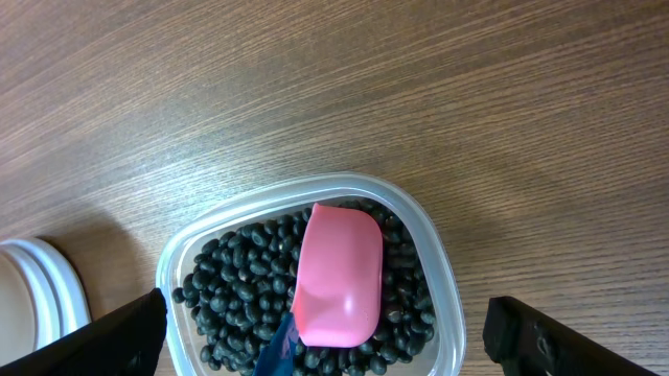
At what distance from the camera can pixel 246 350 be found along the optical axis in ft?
0.618

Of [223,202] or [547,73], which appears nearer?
[547,73]

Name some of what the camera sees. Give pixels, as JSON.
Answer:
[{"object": "clear plastic tub", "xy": [355, 183]}]

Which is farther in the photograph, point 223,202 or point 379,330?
point 223,202

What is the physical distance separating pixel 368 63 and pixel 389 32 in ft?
0.074

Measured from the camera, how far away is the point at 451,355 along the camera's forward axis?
0.144 metres

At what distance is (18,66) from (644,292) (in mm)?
547

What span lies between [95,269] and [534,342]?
1.205ft

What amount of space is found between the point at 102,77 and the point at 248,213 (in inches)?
9.37

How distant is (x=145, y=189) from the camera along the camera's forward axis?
0.965ft

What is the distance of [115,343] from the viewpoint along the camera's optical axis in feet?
0.239

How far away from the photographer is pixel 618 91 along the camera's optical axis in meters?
0.176

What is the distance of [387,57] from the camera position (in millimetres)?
218

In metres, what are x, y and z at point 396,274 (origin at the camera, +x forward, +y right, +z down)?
(0.186, 0.036, 0.048)

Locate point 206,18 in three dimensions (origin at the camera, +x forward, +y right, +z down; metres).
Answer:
(0.264, -0.098, -0.133)

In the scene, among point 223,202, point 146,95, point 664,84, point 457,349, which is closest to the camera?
point 457,349

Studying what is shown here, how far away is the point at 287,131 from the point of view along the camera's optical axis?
0.802 feet

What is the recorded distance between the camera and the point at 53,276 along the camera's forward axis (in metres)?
0.307
